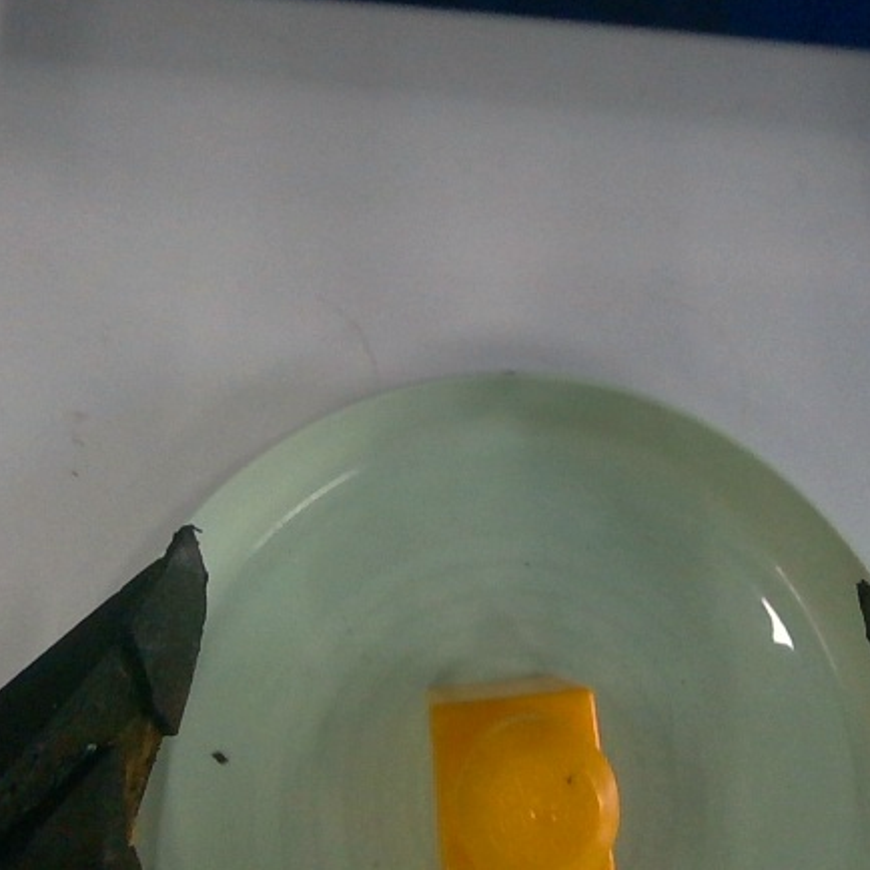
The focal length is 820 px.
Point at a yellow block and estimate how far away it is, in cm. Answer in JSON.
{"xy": [528, 794], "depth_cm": 12.7}
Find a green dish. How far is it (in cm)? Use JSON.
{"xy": [488, 528], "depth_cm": 18.6}
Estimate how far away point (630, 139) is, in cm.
22.4
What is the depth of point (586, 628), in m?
0.183
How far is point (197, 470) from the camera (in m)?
0.191
